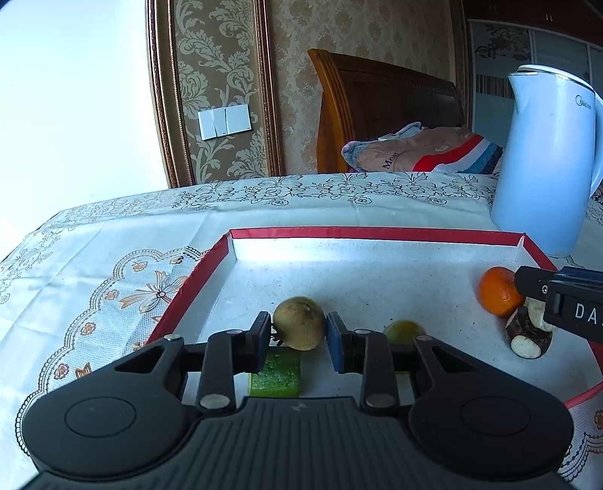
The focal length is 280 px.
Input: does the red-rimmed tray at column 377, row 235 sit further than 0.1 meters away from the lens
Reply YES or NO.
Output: YES.
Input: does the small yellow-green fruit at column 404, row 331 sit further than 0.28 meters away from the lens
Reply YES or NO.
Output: NO.
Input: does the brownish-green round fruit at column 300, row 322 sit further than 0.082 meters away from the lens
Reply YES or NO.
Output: YES.
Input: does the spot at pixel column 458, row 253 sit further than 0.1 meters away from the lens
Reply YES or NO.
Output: YES.
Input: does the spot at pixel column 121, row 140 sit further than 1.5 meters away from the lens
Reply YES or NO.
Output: NO.
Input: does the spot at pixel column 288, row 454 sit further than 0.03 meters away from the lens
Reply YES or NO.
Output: YES.
